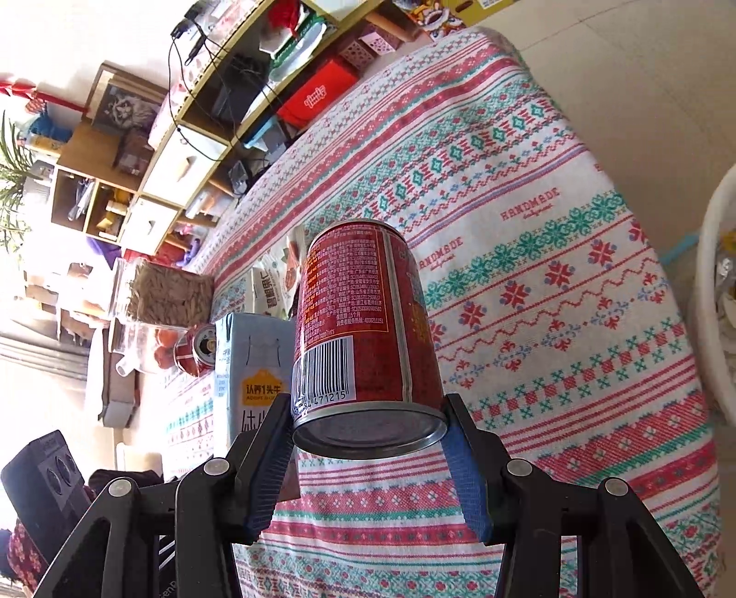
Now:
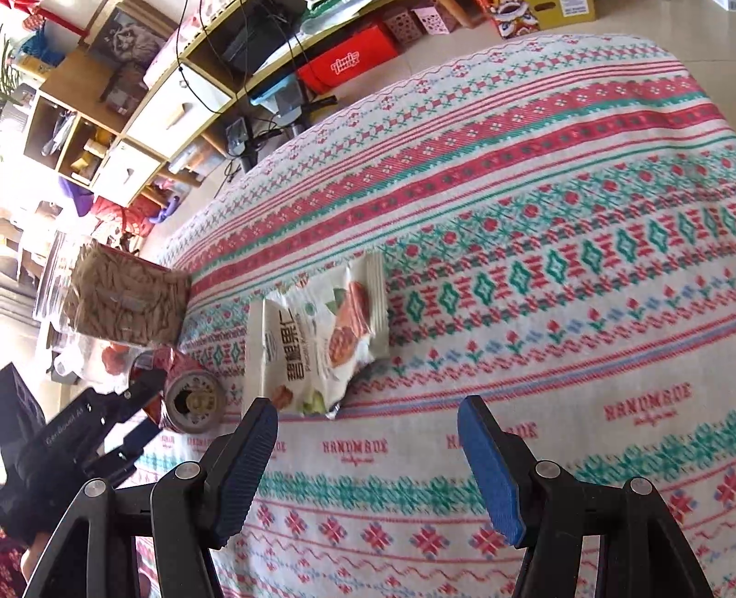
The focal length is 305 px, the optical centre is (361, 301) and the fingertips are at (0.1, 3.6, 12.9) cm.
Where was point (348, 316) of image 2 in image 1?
[292, 260]
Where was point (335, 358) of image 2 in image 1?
[288, 285]
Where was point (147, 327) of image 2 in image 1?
[187, 313]
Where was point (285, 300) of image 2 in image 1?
[262, 264]
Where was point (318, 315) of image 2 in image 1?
[278, 266]
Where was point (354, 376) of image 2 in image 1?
[296, 291]
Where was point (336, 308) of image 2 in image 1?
[286, 259]
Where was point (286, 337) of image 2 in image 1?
[265, 285]
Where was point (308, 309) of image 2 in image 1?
[273, 265]
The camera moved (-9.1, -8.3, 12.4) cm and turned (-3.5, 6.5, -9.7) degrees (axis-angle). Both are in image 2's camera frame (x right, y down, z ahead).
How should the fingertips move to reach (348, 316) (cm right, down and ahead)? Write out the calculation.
In image 1: (292, 260)
Lens distortion: small
Without the rotation = (292, 260) rotated by (3.5, -6.5, 9.7) degrees = (264, 225)
Disparity in y = 225 - 316 = -91 px
Pixels from centre = 225 - 301 = -76 px
Depth = (focal length * move down - pixels from centre * move ahead) / disparity = (305 * (-8.3) - (-76) * 12.4) / (-91) = (-2531.5 - (-942.4)) / (-91) = -1589.1 / (-91) = 17.5 cm
Right of the camera = (x - centre x) * depth / focal length = (348 - 361) * 17.5 / 305 = -0.7 cm
Down from the camera = (y - centre y) * depth / focal length = (316 - 301) * 17.5 / 305 = 0.9 cm
Offset = (right, down, depth) - fingertips = (-0.7, 0.9, 17.5) - (0.1, 3.6, 12.9) = (-0.8, -2.7, 4.6) cm
Between the fingers? no
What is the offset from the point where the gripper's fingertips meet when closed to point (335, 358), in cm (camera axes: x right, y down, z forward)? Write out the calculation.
In image 1: (288, 285)
Lens distortion: small
Without the rotation = (288, 285) rotated by (3.5, -6.5, 9.7) degrees = (255, 250)
Disparity in y = 250 - 358 = -108 px
Pixels from centre = 250 - 301 = -51 px
Depth = (focal length * move down - pixels from centre * move ahead) / disparity = (305 * (-8.3) - (-51) * 12.4) / (-108) = (-2531.5 - (-632.4)) / (-108) = -1899.1 / (-108) = 17.6 cm
Right of the camera = (x - centre x) * depth / focal length = (335 - 361) * 17.6 / 305 = -1.5 cm
Down from the camera = (y - centre y) * depth / focal length = (358 - 301) * 17.6 / 305 = 3.3 cm
Offset = (right, down, depth) - fingertips = (-1.5, 3.3, 17.6) - (0.1, 3.6, 12.9) = (-1.6, -0.3, 4.7) cm
Between the fingers? no
